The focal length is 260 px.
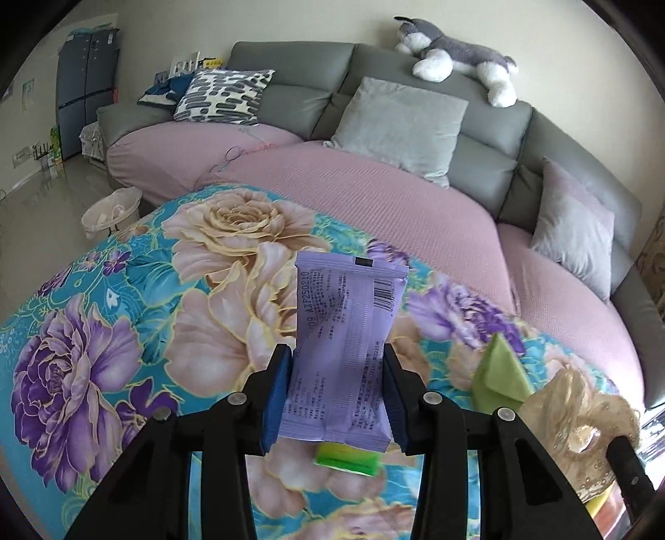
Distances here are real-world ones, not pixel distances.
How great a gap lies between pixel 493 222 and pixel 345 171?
51.5 centimetres

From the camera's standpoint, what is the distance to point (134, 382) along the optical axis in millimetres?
166

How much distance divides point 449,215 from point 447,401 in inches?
21.91

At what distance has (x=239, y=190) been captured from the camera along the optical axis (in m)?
0.418

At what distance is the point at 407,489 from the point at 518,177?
1.016 metres

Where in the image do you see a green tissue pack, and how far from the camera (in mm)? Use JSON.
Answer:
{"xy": [347, 459], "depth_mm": 153}

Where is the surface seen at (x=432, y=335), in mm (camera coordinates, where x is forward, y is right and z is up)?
(278, 117, -58)

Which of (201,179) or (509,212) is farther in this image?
(509,212)

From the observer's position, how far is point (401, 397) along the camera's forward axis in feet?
0.260

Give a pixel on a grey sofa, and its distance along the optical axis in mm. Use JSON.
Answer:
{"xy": [457, 137], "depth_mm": 723}

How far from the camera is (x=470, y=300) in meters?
0.341

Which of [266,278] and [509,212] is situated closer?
[266,278]

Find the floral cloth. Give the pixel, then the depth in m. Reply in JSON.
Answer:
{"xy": [125, 332], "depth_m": 0.194}

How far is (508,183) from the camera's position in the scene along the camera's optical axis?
0.716 metres

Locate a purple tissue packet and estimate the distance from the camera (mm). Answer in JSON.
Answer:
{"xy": [345, 332], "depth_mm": 112}

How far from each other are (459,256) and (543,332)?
0.218 m

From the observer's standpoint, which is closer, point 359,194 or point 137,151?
point 359,194

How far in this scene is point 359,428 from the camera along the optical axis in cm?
10.4

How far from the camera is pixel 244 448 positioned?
63 millimetres

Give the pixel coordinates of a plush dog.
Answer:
(453, 58)

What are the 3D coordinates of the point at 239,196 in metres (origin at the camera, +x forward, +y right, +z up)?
(0.401, -0.159, 0.154)

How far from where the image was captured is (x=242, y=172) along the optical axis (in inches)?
20.08

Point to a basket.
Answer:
(110, 212)
